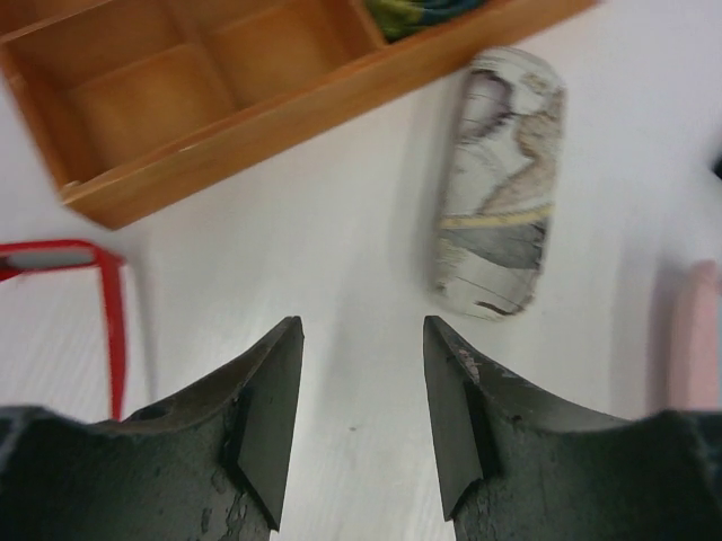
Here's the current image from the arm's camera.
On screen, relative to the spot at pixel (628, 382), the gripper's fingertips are higher.
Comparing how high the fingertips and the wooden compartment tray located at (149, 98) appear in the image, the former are lower.
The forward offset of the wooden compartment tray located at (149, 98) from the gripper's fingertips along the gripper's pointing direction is 156 millimetres.
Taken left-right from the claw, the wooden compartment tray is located 122 millimetres to the left.
